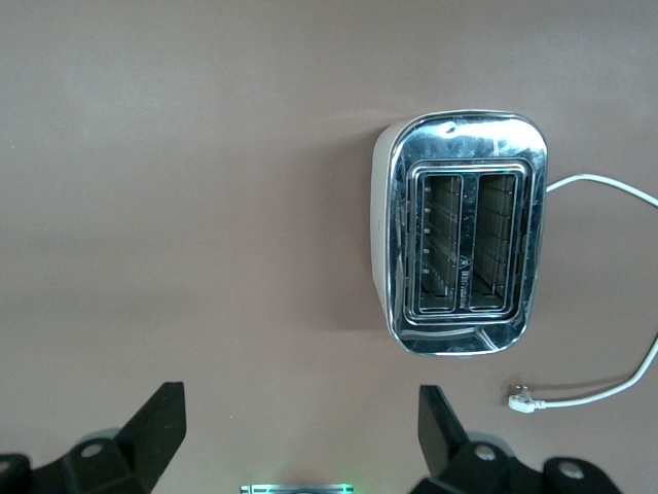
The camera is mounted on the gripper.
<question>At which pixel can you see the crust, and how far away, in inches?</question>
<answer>I can't see the crust here.</answer>
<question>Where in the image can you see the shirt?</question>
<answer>I can't find the shirt in this picture.</answer>
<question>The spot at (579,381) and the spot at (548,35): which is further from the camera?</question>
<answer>The spot at (579,381).</answer>
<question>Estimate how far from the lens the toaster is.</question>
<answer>15.5 in.</answer>
